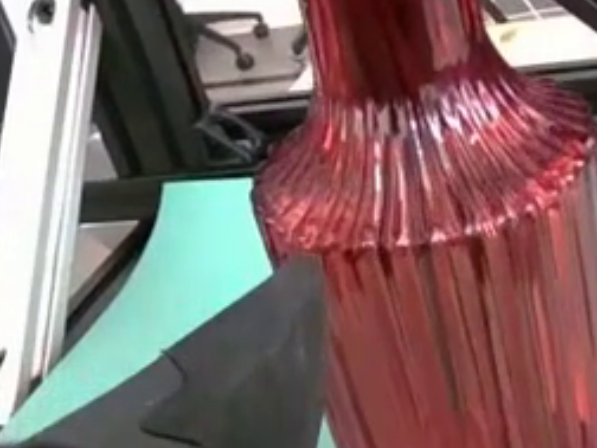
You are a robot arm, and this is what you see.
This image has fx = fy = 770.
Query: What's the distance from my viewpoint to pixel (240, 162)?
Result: Around 30.8 cm.
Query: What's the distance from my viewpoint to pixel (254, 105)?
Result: Around 35.2 cm.
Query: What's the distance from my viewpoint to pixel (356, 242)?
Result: Around 10.7 cm.
